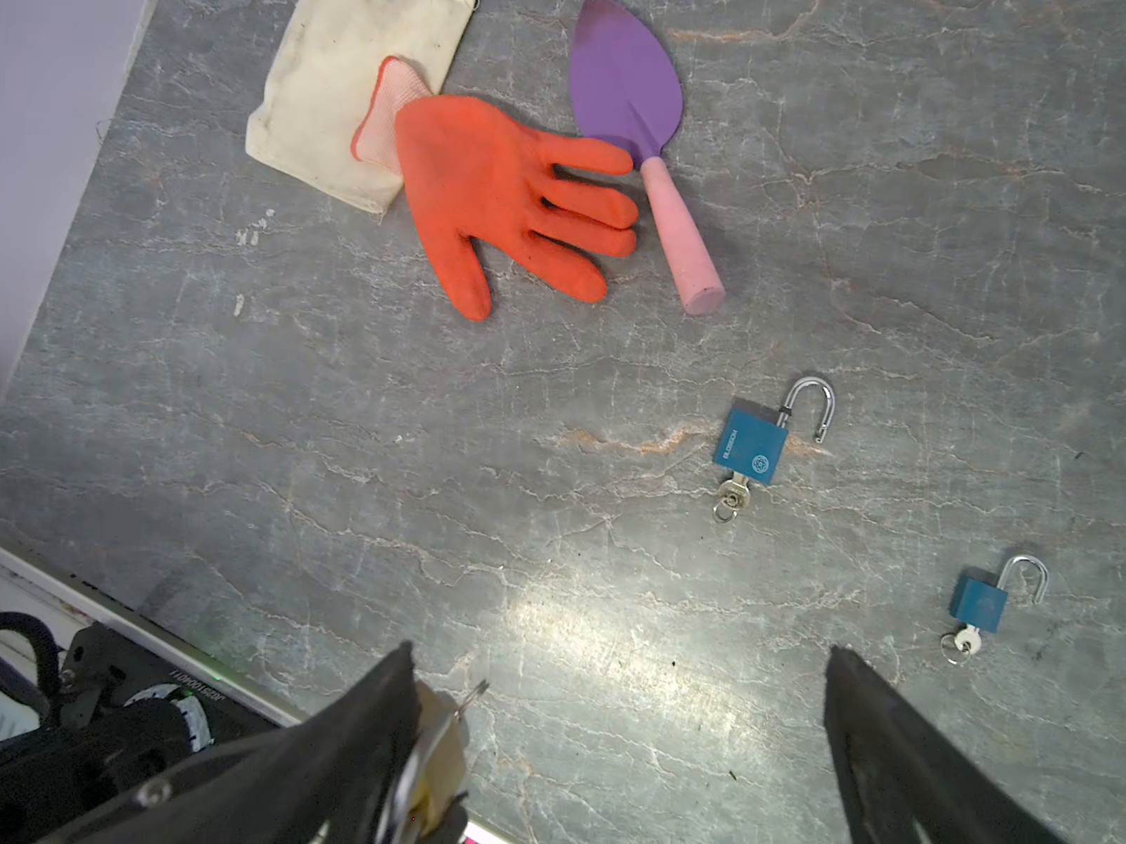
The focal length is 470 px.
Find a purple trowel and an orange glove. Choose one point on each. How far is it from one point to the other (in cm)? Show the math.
Purple trowel: pixel (624, 80), depth ≈ 31.8 cm
Orange glove: pixel (479, 174), depth ≈ 31.5 cm
Offset in the image plane ≈ 11.4 cm
Depth offset = 31.8 − 31.5 = 0.3 cm
Distance = √(offset in the image plane² + depth offset²) = √(11.4² + 0.3²) = 11.4 cm
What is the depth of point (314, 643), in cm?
33.7
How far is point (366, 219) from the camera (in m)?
0.347
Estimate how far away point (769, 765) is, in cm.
29.7
